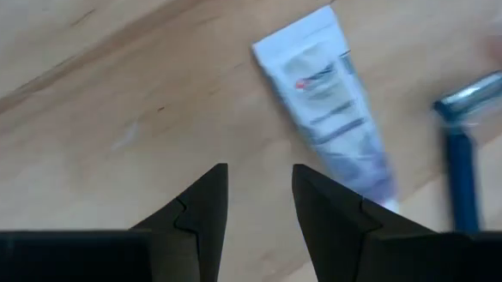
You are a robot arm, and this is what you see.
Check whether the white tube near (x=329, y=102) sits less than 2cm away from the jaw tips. No.
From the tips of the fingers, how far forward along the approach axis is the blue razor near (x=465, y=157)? Around 29mm.
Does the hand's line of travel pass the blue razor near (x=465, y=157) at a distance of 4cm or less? No.
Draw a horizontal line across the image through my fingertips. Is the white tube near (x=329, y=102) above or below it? Above.
